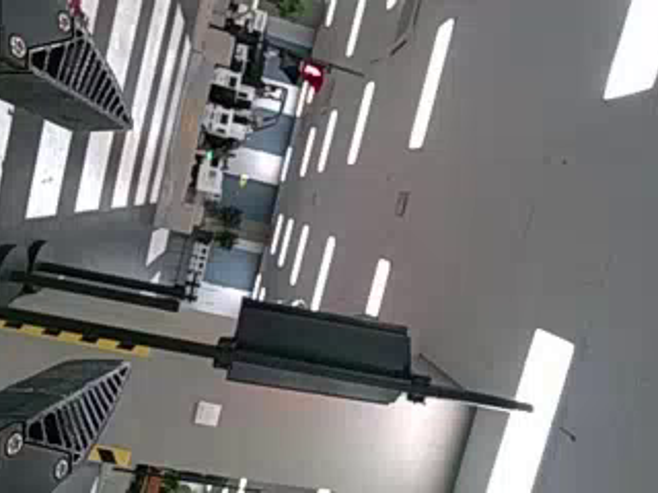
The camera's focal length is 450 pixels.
From the camera, how far is pixel x=134, y=350, in metres? Digits only.
=> 2.18
I'd like to know which is nearer the camera: pixel x=272, y=463 or pixel x=132, y=29.
=> pixel x=272, y=463
What is the direct line distance between pixel x=200, y=452 and pixel x=132, y=29, in metres? Digits only.
=> 2.99
Could you figure out which of pixel x=482, y=473 and pixel x=288, y=241 is farther away?
=> pixel x=288, y=241
How far is pixel x=134, y=350 to pixel x=272, y=463, in metres? Digits only.
=> 0.96
Along the viewing direction, how far away is pixel x=554, y=389, in metres? Digits only.
=> 2.16
